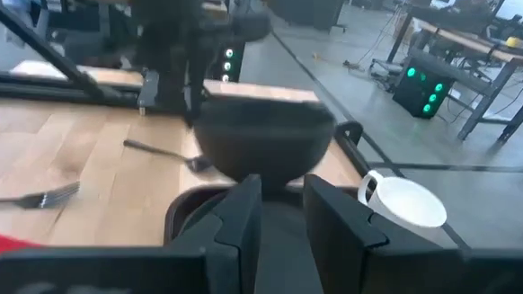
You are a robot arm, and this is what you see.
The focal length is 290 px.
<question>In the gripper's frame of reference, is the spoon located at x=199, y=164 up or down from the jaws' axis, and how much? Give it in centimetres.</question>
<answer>14 centimeters down</answer>
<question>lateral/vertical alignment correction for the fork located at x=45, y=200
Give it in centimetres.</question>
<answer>28 centimeters to the left, 14 centimeters down</answer>
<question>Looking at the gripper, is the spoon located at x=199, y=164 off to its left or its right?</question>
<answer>Left</answer>
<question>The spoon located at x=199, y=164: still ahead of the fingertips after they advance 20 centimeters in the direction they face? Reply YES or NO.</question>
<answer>YES</answer>
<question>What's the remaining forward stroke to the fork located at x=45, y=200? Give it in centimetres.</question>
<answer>22 centimeters</answer>
